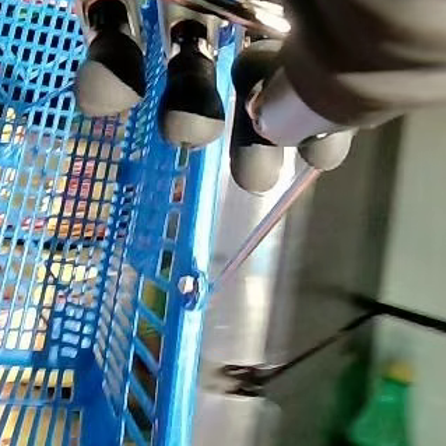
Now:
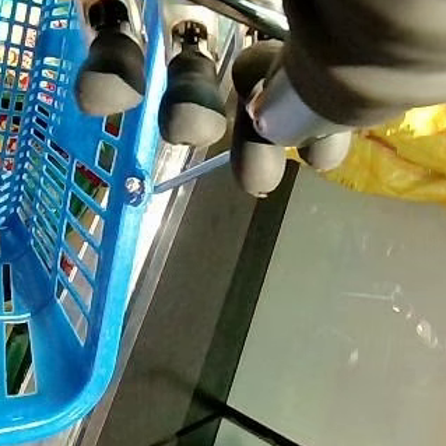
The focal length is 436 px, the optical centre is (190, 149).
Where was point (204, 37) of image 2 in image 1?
on the gripper
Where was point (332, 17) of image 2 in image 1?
on the gripper
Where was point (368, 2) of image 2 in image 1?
on the gripper
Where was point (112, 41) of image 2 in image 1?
on the gripper
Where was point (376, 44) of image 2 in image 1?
on the gripper
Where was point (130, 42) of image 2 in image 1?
on the gripper
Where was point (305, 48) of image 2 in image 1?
on the gripper
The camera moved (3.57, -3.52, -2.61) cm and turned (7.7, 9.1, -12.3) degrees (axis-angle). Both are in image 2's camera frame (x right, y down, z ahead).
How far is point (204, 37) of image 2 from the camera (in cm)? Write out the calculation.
Same point in image 1: it moves with the camera, so can't triangulate
Depth ≈ 13.4 cm
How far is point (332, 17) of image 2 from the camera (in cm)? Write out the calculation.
Same point in image 1: it moves with the camera, so can't triangulate
Depth ≈ 6.6 cm
